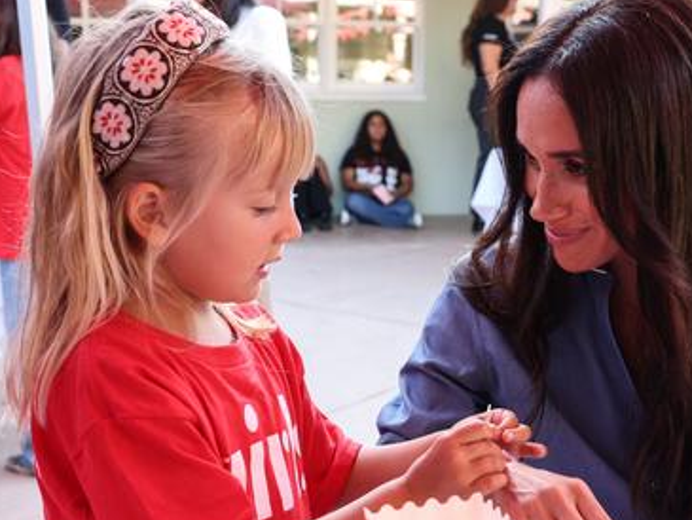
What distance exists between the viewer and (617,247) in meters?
1.24

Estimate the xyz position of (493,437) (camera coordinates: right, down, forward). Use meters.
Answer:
(0.16, 0.19, 1.01)

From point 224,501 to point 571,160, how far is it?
605mm

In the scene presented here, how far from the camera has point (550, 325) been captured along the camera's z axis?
135 cm

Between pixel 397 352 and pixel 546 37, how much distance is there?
369cm

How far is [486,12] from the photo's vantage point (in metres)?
7.77

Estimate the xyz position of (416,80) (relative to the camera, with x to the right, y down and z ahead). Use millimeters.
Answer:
(653, -1660, 8850)

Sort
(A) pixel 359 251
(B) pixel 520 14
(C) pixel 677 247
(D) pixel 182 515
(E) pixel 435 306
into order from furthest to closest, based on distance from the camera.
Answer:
1. (B) pixel 520 14
2. (A) pixel 359 251
3. (E) pixel 435 306
4. (C) pixel 677 247
5. (D) pixel 182 515

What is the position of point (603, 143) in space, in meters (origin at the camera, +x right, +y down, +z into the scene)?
(0.32, -0.14, 1.15)

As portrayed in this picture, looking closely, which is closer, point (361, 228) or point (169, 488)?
point (169, 488)

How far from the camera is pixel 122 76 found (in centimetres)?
102

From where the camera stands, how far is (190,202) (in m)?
1.03

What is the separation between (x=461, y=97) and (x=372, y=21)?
1.07 meters

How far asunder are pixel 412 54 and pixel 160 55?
8.03 m

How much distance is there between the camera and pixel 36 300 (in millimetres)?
1066

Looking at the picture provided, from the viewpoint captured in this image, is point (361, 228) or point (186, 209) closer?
point (186, 209)

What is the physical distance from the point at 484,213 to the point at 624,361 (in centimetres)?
498

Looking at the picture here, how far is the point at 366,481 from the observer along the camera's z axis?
4.18 ft

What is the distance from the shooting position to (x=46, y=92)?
2805mm

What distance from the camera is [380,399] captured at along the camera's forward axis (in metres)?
4.14

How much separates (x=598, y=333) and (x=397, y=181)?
24.3 feet

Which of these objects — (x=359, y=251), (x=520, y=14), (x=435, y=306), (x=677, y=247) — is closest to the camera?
(x=677, y=247)

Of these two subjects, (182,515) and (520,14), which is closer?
(182,515)
